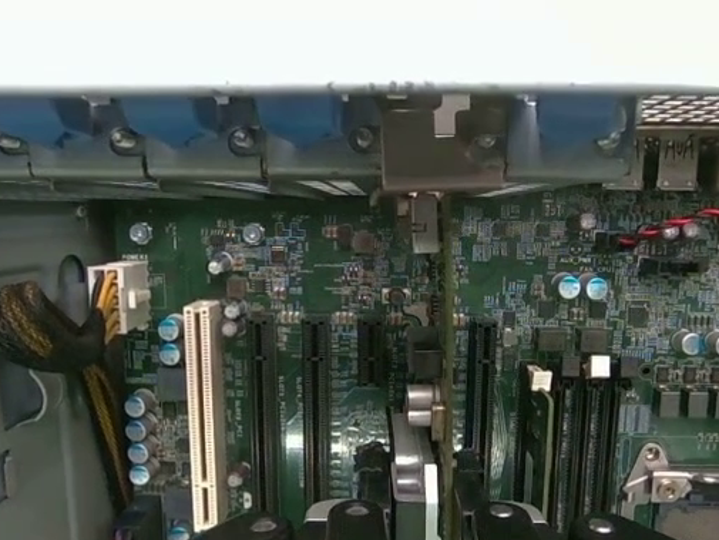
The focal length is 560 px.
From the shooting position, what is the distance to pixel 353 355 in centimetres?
20.9

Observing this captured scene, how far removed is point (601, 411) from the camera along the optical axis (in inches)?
7.93

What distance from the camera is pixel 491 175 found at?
0.10 metres

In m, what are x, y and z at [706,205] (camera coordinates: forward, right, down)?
(0.197, 0.125, -0.023)

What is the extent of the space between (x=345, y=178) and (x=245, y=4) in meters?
0.05

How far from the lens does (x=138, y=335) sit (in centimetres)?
21.4

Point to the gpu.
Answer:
(419, 450)

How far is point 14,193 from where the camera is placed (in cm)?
13.9

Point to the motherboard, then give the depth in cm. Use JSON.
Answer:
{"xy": [358, 251], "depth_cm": 20.4}

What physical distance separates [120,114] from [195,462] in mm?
144

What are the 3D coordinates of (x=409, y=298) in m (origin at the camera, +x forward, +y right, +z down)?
(0.206, 0.018, 0.011)

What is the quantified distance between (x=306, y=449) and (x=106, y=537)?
0.09m

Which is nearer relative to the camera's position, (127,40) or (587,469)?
(127,40)

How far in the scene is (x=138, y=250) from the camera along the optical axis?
0.21 metres

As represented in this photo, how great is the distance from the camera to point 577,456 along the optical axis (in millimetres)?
204

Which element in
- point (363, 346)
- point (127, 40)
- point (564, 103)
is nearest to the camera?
point (127, 40)

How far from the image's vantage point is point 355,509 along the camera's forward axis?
112mm

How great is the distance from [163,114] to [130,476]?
0.18 meters
